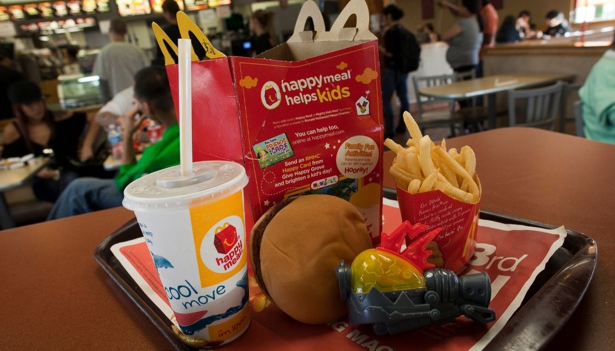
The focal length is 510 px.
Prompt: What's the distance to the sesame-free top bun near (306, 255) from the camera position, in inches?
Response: About 14.8 inches.

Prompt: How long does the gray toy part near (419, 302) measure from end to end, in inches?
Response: My estimate is 3.9 inches.

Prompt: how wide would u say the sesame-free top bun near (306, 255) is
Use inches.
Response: I'd say 3.7 inches.

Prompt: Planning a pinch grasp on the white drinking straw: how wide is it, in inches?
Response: Close to 0.3 inches.

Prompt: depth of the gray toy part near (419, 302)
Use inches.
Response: Roughly 13.5 inches from the viewpoint.

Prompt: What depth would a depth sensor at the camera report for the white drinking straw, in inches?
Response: Around 14.2 inches.

